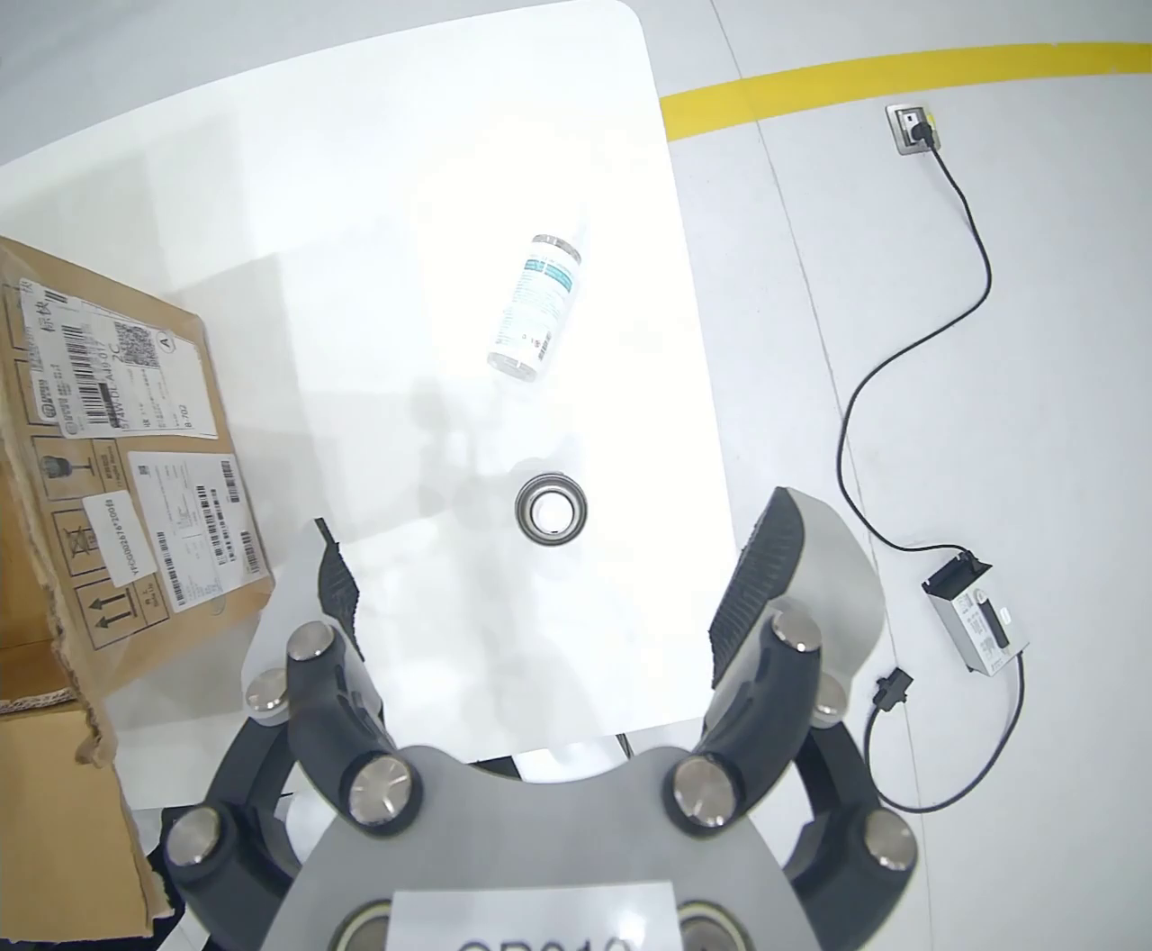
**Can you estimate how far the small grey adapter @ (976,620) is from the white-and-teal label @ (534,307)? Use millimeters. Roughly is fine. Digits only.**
1208

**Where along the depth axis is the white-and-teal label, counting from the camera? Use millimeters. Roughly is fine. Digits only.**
301

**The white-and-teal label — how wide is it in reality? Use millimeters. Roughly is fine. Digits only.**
40

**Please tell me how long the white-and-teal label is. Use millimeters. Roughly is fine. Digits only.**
88

